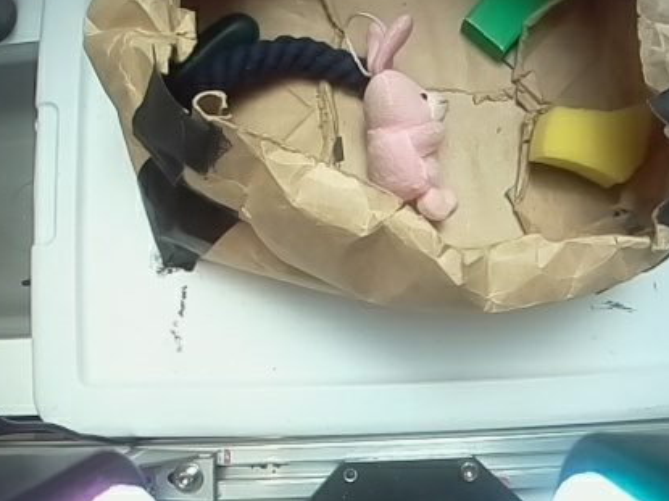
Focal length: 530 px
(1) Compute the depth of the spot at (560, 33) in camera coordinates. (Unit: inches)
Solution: about 11.9 in
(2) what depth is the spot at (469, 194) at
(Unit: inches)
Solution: about 11.7 in
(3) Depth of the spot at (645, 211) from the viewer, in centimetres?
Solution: about 25.0 cm
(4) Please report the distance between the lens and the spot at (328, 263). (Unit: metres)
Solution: about 0.195 m
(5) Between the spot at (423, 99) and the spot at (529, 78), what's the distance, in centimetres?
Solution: about 7.9 cm
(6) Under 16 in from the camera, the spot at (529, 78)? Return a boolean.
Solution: true
